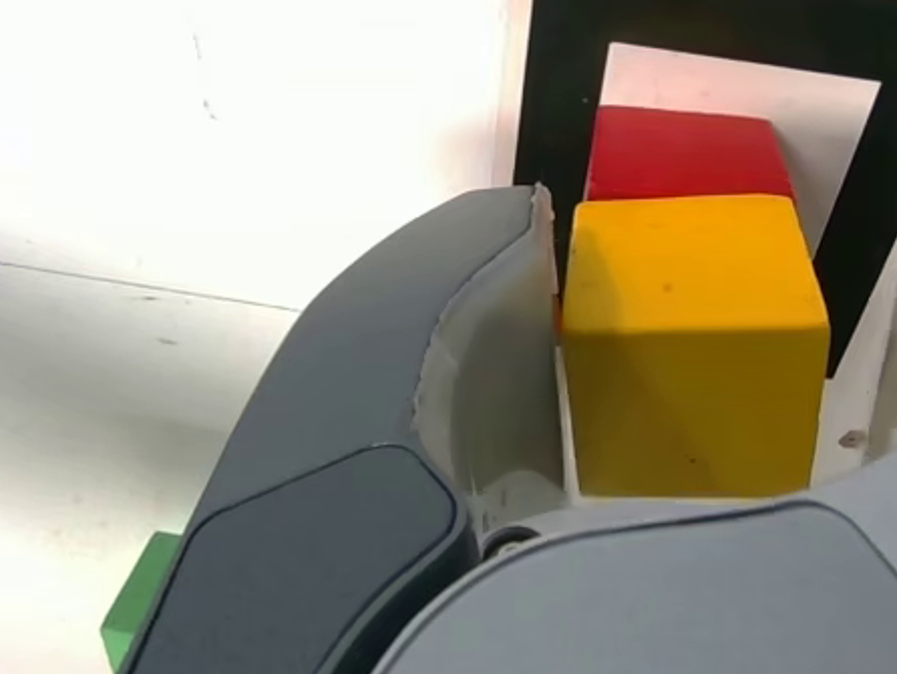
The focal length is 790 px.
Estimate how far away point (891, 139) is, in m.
0.181
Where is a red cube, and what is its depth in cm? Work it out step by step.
Location: (686, 153)
Opposite edges: (592, 152), (783, 152)
Size in the image = 783 - 592 = 191 px
Real size ≈ 4.0 cm
Distance from the camera = focal length * real size / size in the image = 790 * 4.0 / 191 = 16.5 cm
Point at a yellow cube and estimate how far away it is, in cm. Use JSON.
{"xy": [694, 341], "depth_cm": 11.8}
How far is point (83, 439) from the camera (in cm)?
27.2
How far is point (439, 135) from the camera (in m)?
0.192
